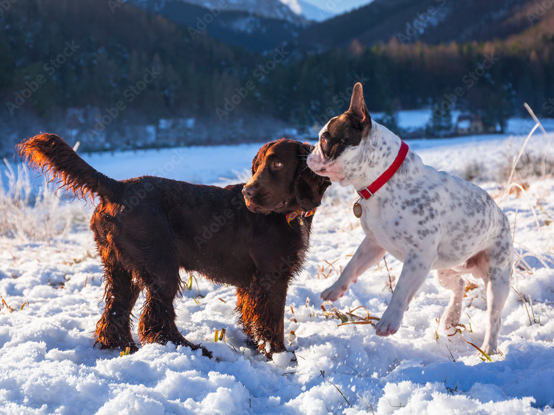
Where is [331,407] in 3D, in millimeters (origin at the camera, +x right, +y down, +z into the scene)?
(265, 972, 1916)

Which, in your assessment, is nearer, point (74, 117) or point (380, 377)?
point (380, 377)

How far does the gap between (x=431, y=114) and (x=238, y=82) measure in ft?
40.3

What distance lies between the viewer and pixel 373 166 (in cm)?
240

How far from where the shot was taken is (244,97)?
2423 centimetres

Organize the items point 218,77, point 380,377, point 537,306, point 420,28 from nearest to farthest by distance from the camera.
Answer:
point 380,377 → point 537,306 → point 218,77 → point 420,28

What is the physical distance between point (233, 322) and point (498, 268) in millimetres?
1975

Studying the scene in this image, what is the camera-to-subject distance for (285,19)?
2023 inches

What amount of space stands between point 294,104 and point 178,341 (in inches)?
940

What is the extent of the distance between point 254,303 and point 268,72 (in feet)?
86.3

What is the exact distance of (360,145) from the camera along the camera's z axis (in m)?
2.34

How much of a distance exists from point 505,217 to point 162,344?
2486 mm

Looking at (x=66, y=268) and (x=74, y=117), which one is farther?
(x=74, y=117)

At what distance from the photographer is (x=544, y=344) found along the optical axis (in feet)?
7.98

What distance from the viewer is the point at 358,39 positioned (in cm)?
4278

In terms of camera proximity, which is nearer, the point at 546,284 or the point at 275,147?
the point at 275,147

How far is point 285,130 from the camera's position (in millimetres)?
24041

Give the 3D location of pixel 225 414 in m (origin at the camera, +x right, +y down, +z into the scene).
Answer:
(-0.24, 0.96, 1.84)

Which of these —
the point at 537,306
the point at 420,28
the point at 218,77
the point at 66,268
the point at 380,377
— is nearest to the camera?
the point at 380,377

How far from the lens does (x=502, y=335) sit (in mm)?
2779

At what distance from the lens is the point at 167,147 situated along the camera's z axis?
20.5 meters

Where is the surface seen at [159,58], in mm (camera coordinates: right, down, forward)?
(-7365, -9316, 24981)

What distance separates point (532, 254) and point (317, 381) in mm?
2287
